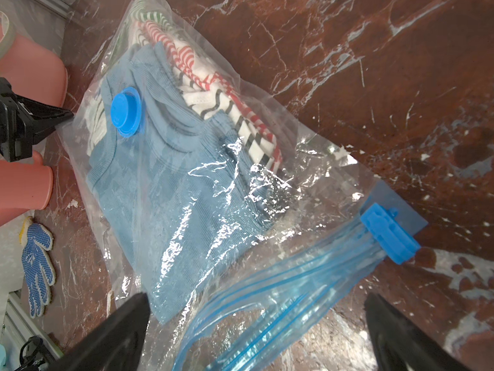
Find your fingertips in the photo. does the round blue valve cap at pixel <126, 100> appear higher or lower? higher
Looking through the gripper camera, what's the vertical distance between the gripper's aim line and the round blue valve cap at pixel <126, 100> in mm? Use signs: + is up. 54
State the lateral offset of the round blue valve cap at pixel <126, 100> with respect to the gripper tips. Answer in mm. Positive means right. -136
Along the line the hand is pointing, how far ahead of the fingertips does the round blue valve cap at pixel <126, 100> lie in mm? 176
